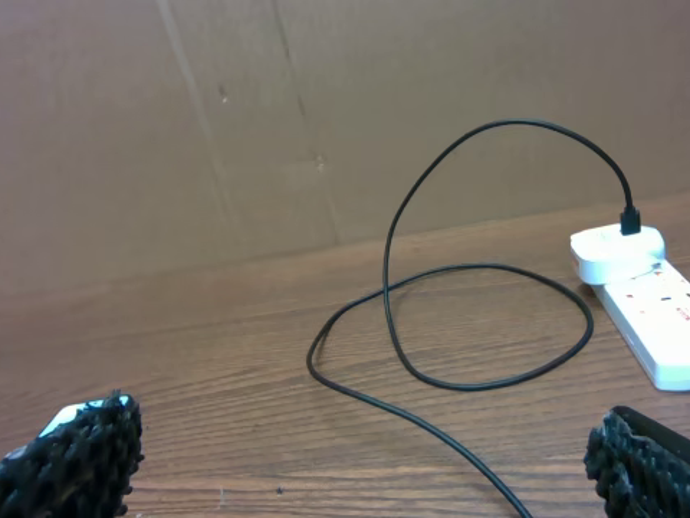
Question: Distance of the point at (426, 135) from the lens, in cm? A rough figure will do. Answer in JSON.
Answer: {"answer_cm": 58}

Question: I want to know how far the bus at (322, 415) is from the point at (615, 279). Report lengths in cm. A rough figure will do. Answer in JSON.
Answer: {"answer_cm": null}

